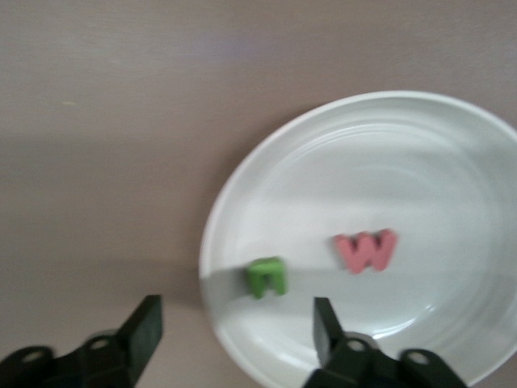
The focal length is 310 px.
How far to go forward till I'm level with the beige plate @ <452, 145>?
The axial distance from the jaws to the beige plate @ <452, 145> is 14 millimetres.
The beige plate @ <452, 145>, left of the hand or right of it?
From the hand's current position, the beige plate @ <452, 145> is to the right.
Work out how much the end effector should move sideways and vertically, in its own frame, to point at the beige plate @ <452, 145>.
The alignment correction needed for the beige plate @ <452, 145> in the gripper frame is 115 millimetres to the right and 85 millimetres up.
